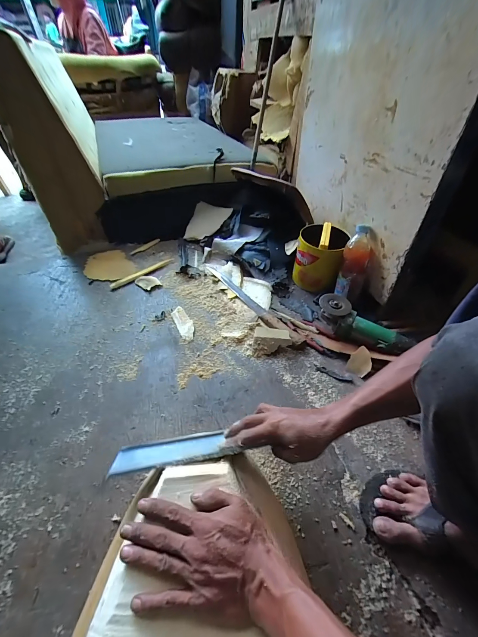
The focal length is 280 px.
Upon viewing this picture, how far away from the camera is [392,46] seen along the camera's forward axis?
0.589 m

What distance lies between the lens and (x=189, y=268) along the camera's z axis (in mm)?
940

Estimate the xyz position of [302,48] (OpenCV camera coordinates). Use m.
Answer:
(0.243, -1.034, 1.071)

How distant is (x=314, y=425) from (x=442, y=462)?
14.6 centimetres

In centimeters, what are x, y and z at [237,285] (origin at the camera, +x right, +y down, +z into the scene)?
(-0.3, -10.4, 87.9)

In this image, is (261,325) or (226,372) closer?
(226,372)

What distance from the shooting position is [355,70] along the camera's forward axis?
0.726 meters

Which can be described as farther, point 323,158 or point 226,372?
point 323,158

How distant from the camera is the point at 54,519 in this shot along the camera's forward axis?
465 millimetres

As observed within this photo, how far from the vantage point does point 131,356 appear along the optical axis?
70.0 centimetres

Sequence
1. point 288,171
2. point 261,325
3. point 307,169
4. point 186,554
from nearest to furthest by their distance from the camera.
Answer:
point 186,554
point 261,325
point 307,169
point 288,171

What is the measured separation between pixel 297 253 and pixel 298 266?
4.4 centimetres

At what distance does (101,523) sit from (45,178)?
0.984m

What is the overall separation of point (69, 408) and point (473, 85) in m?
0.958

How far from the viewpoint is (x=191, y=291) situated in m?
0.876

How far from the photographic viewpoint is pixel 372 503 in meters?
0.476

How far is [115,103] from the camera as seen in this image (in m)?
1.863

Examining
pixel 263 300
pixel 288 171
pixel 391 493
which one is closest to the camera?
pixel 391 493

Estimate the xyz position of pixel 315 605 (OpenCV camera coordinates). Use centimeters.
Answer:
(7.0, 26.3, 25.6)

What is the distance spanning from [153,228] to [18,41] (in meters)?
0.583

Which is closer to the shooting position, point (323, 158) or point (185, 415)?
point (185, 415)

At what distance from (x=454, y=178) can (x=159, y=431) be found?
0.781m

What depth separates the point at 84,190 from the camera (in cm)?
96.4
